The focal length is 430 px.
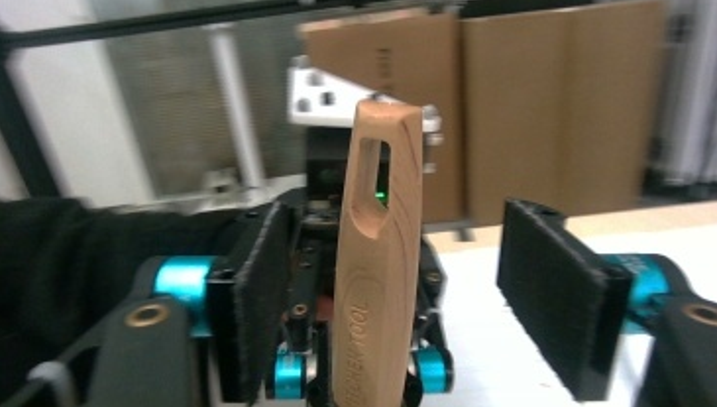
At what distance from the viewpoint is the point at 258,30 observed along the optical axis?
217.9 centimetres

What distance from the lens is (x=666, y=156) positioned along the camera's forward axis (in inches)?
77.62

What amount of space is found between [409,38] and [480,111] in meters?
0.393

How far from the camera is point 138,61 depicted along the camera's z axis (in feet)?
7.206

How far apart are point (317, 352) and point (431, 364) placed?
0.137 feet

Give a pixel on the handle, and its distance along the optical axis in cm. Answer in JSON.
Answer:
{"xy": [378, 276], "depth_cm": 8.4}

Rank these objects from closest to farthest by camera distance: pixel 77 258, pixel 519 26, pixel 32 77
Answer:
1. pixel 77 258
2. pixel 519 26
3. pixel 32 77

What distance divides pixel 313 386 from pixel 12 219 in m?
0.355

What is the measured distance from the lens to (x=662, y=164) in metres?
1.994

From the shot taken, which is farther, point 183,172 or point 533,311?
point 183,172

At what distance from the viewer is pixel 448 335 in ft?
1.348

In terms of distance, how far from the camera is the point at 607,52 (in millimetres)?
1668

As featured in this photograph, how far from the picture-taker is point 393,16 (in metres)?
1.663

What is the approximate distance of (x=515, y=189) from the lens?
5.996ft

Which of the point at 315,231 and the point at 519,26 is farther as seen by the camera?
the point at 519,26

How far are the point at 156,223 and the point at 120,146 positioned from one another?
219.1cm

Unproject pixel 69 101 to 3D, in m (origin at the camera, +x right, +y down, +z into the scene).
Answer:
(-1.463, -0.518, 2.139)

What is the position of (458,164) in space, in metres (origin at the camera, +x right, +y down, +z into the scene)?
(0.425, -0.166, 1.829)
